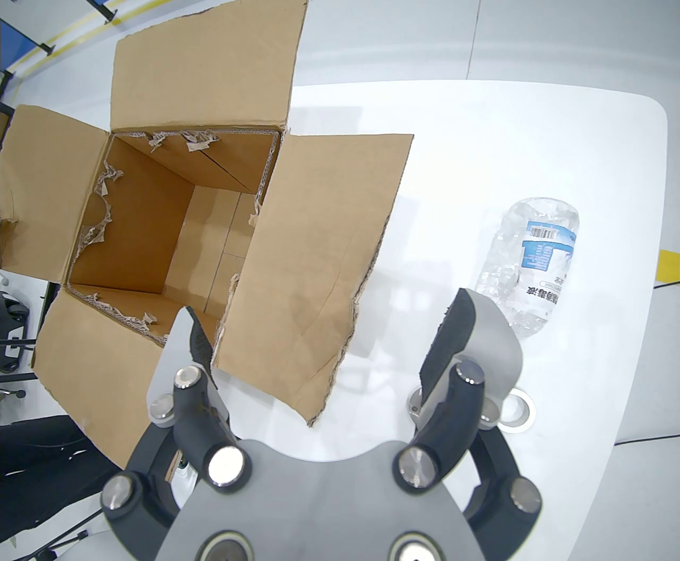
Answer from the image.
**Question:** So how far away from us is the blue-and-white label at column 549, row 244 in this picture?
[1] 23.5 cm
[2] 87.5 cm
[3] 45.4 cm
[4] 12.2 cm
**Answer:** 1

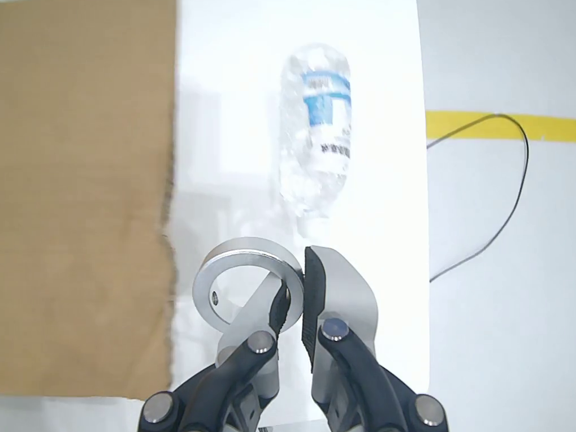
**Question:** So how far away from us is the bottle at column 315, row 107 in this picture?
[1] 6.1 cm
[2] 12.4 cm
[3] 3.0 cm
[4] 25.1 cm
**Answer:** 4

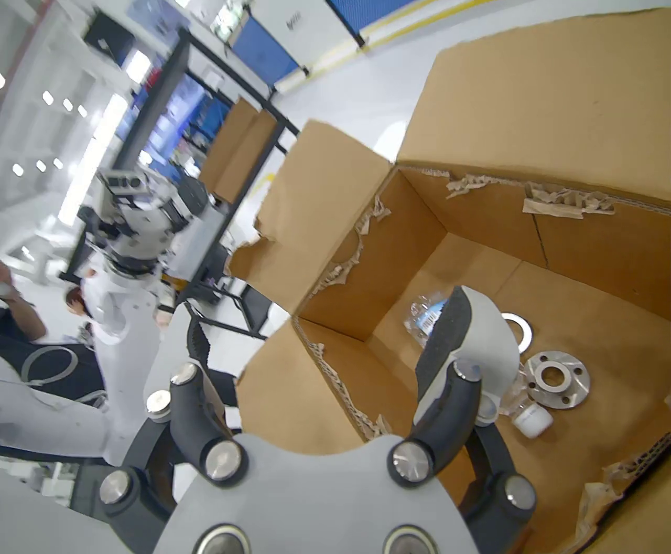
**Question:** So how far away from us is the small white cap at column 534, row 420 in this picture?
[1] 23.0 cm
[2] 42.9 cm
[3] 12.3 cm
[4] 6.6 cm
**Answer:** 1

